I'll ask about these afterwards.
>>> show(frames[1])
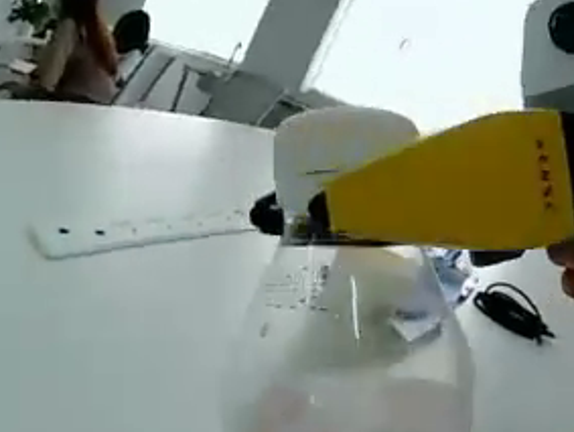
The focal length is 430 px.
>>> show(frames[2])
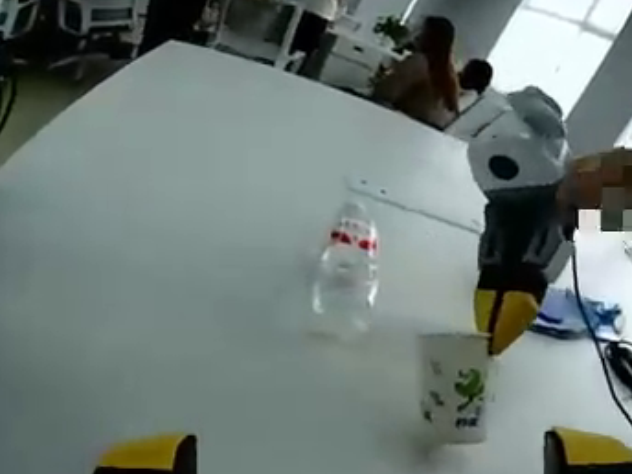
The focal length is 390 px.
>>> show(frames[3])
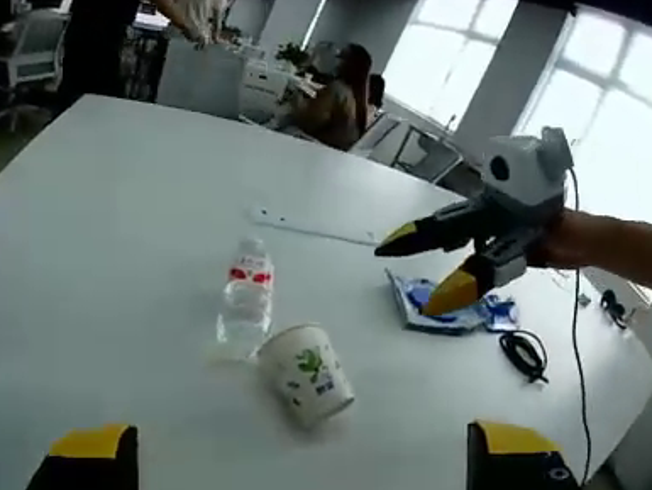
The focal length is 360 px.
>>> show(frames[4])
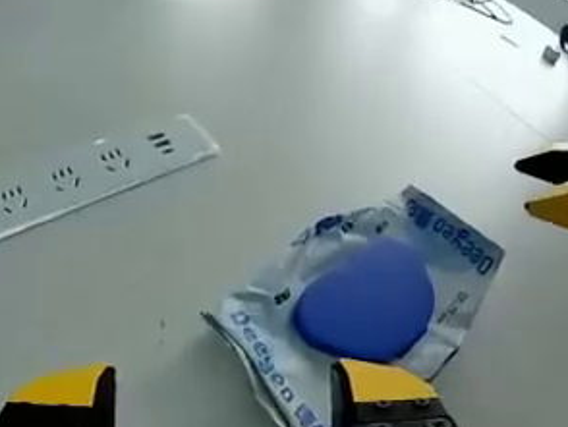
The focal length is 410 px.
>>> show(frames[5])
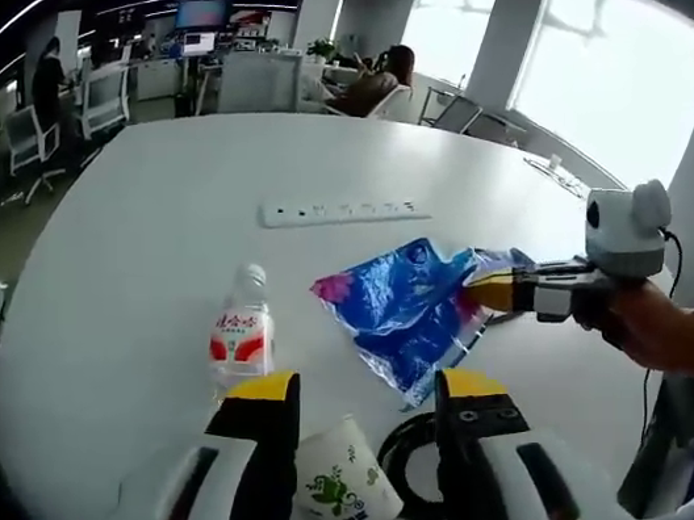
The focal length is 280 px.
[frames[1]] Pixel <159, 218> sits 431 mm from the camera.
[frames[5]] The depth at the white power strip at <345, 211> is 446 mm.
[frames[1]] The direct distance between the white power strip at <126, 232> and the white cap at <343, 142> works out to 332 mm.
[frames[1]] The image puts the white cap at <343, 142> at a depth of 85 mm.
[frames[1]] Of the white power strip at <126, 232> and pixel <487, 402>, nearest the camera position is pixel <487, 402>.
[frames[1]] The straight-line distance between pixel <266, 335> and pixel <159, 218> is 372 mm.
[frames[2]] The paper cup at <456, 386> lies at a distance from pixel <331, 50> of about 3151 mm.
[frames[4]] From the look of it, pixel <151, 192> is 289 mm from the camera.
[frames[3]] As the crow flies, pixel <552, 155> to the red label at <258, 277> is 317 mm.
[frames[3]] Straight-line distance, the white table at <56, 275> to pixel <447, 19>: 4670 mm.
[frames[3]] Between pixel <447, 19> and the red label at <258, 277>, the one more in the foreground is the red label at <258, 277>.
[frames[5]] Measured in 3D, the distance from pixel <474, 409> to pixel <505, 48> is 3310 mm.
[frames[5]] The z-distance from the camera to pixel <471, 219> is 514 mm.
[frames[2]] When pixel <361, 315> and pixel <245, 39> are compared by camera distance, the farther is pixel <245, 39>.
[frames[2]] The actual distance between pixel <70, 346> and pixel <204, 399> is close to 105 mm.
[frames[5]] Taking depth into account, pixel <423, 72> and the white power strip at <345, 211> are 3933 mm apart.
